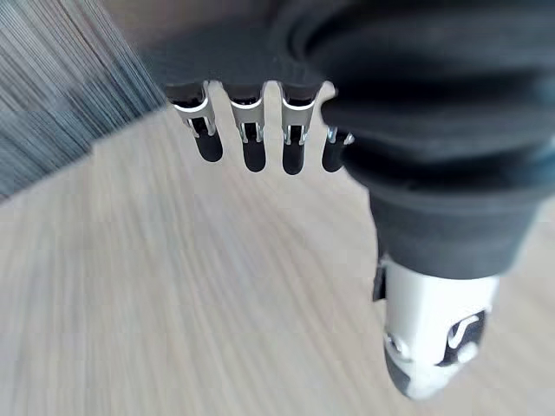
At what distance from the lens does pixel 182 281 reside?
0.842ft

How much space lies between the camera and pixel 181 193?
34.2 centimetres

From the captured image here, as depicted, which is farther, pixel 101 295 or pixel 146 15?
pixel 101 295

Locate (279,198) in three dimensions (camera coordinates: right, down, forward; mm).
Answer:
(-6, -18, 288)

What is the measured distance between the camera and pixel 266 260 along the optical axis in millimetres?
245

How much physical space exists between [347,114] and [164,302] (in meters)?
0.254

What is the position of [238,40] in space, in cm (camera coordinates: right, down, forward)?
(-1.1, -4.0, 6.0)

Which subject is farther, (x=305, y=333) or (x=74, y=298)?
(x=74, y=298)

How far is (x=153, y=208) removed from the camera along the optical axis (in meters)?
0.338

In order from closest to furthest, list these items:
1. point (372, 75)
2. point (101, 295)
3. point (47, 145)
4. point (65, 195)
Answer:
point (372, 75), point (101, 295), point (65, 195), point (47, 145)

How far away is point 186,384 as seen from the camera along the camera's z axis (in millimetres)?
199

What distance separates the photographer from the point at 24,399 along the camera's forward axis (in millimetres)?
224

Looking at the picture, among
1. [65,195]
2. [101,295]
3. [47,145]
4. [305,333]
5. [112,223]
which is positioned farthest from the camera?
[47,145]

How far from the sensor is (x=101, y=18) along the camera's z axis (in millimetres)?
474

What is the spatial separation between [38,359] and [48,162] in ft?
1.617

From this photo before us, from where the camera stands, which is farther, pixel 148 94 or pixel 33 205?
pixel 148 94

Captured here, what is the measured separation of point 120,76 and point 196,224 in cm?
45.3

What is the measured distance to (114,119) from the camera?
58.4cm

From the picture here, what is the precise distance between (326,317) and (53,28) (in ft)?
2.108

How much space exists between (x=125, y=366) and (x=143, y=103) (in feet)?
1.853

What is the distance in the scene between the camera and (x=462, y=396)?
0.153m

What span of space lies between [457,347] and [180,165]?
1.281ft

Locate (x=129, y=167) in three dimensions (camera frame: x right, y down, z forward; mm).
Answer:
(-248, -76, 417)
